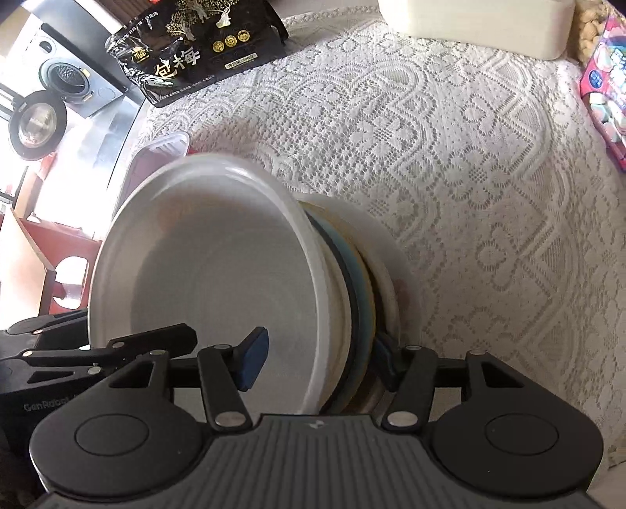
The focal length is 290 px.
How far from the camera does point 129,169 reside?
313mm

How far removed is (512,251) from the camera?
0.196 m

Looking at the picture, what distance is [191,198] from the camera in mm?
129

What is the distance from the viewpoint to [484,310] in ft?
0.639

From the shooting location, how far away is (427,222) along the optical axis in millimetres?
223

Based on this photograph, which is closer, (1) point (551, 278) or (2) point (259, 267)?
(2) point (259, 267)

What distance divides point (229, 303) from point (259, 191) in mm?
65

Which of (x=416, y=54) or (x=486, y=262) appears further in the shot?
(x=416, y=54)

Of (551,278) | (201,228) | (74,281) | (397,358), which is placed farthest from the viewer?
(74,281)

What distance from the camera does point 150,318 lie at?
14.2 centimetres

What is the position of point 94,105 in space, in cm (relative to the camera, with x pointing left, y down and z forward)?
(152.6, -108.5, 133.3)

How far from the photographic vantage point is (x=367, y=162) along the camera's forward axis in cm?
25.0

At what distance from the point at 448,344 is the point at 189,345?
17.8cm

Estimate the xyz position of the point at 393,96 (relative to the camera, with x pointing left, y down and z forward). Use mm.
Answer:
(-79, -171, 256)

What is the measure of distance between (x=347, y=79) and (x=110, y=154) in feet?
4.823

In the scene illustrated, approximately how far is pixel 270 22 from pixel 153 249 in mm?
323

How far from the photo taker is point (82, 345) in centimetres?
15.0

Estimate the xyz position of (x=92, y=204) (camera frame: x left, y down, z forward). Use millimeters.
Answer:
(1133, -300, 1124)

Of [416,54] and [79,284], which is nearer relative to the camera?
[416,54]

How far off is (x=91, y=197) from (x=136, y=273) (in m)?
1.506

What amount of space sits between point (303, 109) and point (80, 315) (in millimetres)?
288

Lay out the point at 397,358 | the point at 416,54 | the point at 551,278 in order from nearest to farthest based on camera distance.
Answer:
1. the point at 397,358
2. the point at 551,278
3. the point at 416,54

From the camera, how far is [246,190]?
12.3 centimetres
